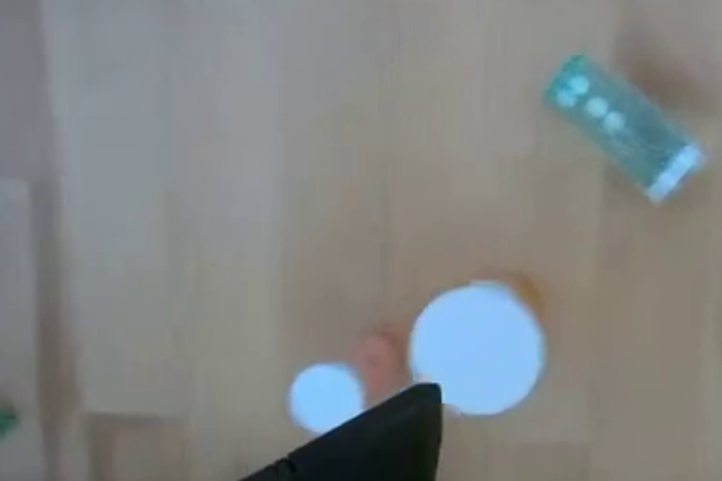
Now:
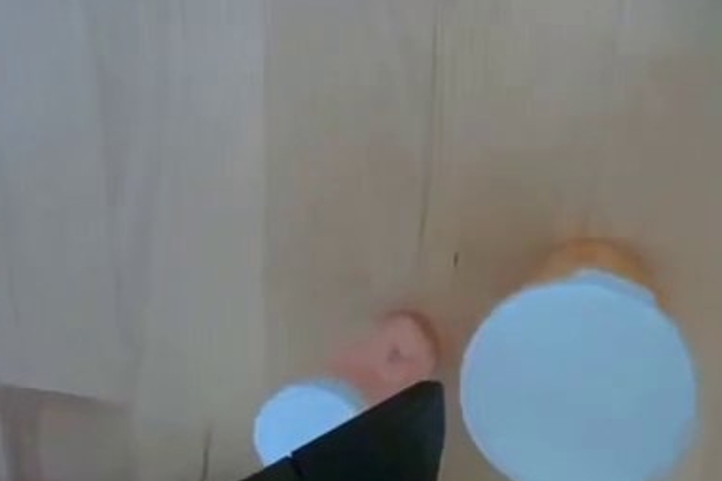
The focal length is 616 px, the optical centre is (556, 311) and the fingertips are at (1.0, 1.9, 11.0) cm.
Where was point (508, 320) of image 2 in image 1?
[432, 315]
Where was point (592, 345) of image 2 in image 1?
[479, 322]
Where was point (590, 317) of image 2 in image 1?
[476, 306]
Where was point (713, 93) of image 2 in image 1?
[560, 176]
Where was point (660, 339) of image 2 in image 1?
[517, 316]
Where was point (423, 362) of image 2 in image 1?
[389, 363]
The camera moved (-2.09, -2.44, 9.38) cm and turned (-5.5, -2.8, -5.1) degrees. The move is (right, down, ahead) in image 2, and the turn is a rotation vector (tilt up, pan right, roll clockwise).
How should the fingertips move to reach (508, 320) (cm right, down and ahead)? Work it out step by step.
Same point in image 1: (432, 315)
Lens distortion: small
Without the rotation = (432, 315) rotated by (5.5, 2.8, 5.1) degrees = (465, 246)
Parallax in y = 246 − 320 = -74 px
Pixels from centre = 246 − 311 = -65 px
Depth = (focal length × move down − pixels from centre × move ahead) ÷ parallax = (616 × (-2.44) − (-65) × 9.38) ÷ (-74) = (-1503.04 − (-609.7)) ÷ (-74) = -893.34 ÷ (-74) = 12.1 cm
Right of the camera = (x − centre x) × depth ÷ focal length = (508 − 556) × 12.1 ÷ 616 = -0.9 cm
Down from the camera = (y − centre y) × depth ÷ focal length = (320 − 311) × 12.1 ÷ 616 = 0.2 cm
From the fingertips = (right, down, depth) − fingertips = (-0.9, 0.2, 12.1) − (1.0, 1.9, 11.0) = (-1.9, -1.7, 1.1) cm
Between the fingers? no
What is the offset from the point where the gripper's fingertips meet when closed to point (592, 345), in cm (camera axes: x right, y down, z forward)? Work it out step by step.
Same point in image 1: (479, 322)
Lens distortion: small
Without the rotation = (479, 322) rotated by (5.5, 2.8, 5.1) degrees = (511, 257)
Parallax in y = 257 − 345 = -88 px
Pixels from centre = 257 − 311 = -54 px
Depth = (focal length × move down − pixels from centre × move ahead) ÷ parallax = (616 × (-2.44) − (-54) × 9.38) ÷ (-88) = (-1503.04 − (-506.52)) ÷ (-88) = -996.52 ÷ (-88) = 11.3 cm
Right of the camera = (x − centre x) × depth ÷ focal length = (592 − 556) × 11.3 ÷ 616 = 0.7 cm
Down from the camera = (y − centre y) × depth ÷ focal length = (345 − 311) × 11.3 ÷ 616 = 0.6 cm
From the fingertips = (right, down, depth) − fingertips = (0.7, 0.6, 11.3) − (1.0, 1.9, 11.0) = (-0.3, -1.3, 0.3) cm
Between the fingers? maybe
